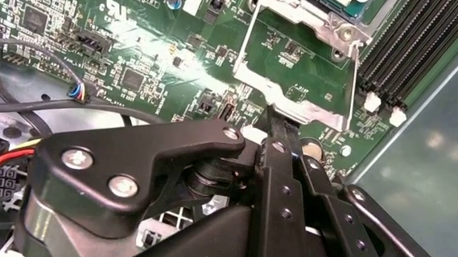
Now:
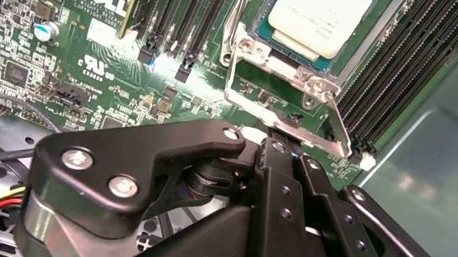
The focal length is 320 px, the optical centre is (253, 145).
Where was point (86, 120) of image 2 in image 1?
[106, 73]
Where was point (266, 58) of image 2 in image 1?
[296, 2]
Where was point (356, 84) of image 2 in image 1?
[387, 33]
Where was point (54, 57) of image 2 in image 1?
[74, 1]
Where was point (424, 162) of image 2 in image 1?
out of view
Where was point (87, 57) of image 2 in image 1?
[109, 1]
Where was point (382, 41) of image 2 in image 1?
out of view
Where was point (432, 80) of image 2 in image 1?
out of view
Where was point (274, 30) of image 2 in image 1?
out of view
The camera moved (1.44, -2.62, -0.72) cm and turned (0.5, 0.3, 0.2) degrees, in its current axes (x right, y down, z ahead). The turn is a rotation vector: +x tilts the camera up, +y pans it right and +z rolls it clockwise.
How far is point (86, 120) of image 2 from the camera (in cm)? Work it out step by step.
Same point in image 1: (106, 73)
Lens distortion: small
With the camera's turn undone = (106, 73) rotated by (-0.5, -0.3, -0.2) degrees = (104, 76)
Disparity in y = 76 − 120 = -44 px
Pixels from centre = 76 − 145 = -69 px
Depth = (focal length × move down − pixels from centre × move ahead) ÷ disparity = (320 × (-2.62) − (-69) × (-0.72)) ÷ (-44) = (-838.4 − 49.68) ÷ (-44) = -888.08 ÷ (-44) = 20.2 cm
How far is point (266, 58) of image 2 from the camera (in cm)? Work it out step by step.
Same point in image 1: (296, 2)
Lens distortion: small
With the camera's turn undone = (296, 2) rotated by (-0.5, -0.3, -0.2) degrees = (294, 5)
Disparity in y = 5 − 58 = -53 px
Pixels from centre = 5 − 145 = -140 px
Depth = (focal length × move down − pixels from centre × move ahead) ÷ disparity = (320 × (-2.62) − (-140) × (-0.72)) ÷ (-53) = (-838.4 − 100.8) ÷ (-53) = -939.2 ÷ (-53) = 17.7 cm
